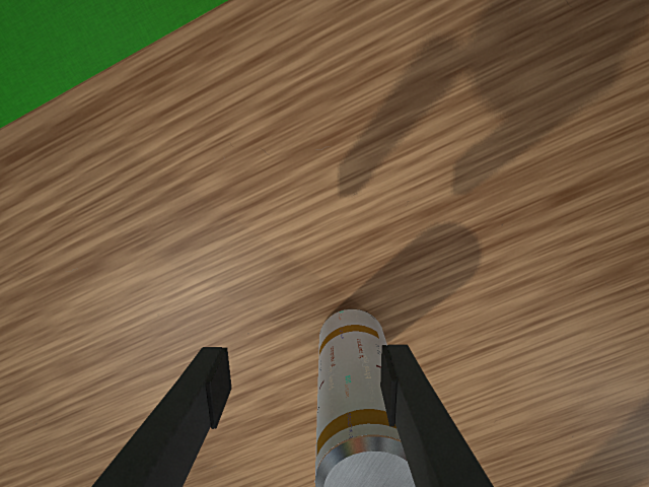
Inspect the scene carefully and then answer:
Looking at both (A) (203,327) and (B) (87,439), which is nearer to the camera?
(A) (203,327)

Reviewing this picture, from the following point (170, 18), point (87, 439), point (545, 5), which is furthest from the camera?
point (170, 18)

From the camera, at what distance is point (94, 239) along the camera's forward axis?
0.264 m

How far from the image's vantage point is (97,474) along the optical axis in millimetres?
327

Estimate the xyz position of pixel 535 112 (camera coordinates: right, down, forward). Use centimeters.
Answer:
(14.8, -9.2, 23.8)

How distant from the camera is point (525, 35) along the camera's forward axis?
0.738 feet

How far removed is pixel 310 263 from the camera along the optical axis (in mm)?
269

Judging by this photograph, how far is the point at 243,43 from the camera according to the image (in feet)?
0.743

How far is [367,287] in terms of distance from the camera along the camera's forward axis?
0.274m

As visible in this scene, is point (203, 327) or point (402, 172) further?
point (203, 327)

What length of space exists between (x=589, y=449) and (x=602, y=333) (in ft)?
0.405

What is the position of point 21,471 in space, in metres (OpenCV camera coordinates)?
(-0.290, 0.218, 0.326)

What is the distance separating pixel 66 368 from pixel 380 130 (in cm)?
32.9

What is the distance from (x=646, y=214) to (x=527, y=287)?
100mm

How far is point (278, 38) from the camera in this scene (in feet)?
0.741

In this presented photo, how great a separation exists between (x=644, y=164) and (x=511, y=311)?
0.465 ft

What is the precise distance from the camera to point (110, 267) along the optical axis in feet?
0.885
